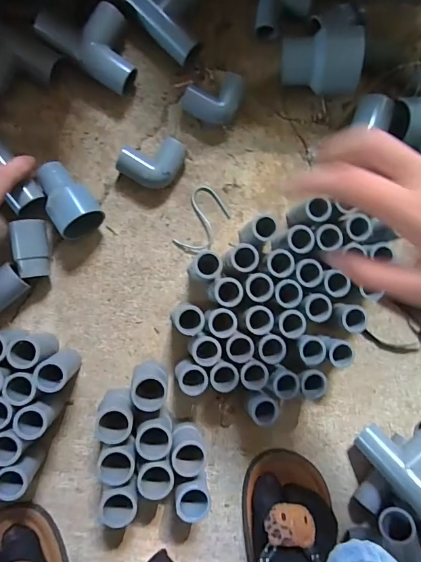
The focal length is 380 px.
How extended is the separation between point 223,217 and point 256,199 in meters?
0.04

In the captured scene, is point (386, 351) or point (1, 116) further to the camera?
point (386, 351)

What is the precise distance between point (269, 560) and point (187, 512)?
97 mm

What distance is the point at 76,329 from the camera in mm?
407

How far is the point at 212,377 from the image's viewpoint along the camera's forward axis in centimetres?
37.2

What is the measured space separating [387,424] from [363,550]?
238 mm

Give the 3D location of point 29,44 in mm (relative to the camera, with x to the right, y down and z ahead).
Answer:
(-187, -245, 396)

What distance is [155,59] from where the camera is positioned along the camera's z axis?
1.404 feet

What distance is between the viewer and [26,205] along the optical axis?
0.38 metres

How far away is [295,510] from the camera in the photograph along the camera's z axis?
37.6 centimetres

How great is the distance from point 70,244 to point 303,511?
36.0 centimetres

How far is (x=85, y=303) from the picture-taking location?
0.41 m

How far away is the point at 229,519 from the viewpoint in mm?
424

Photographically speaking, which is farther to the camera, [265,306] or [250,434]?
[250,434]

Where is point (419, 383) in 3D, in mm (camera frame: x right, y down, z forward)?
(251, 123, 461)

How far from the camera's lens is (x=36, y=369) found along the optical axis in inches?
13.28

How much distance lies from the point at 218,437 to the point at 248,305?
15.8 centimetres

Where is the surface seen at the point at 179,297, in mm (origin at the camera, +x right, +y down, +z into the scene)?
(-34, 18, 420)

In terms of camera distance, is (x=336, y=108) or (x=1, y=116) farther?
(x=336, y=108)

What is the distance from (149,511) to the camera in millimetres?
410

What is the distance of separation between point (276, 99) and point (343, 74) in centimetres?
7.6
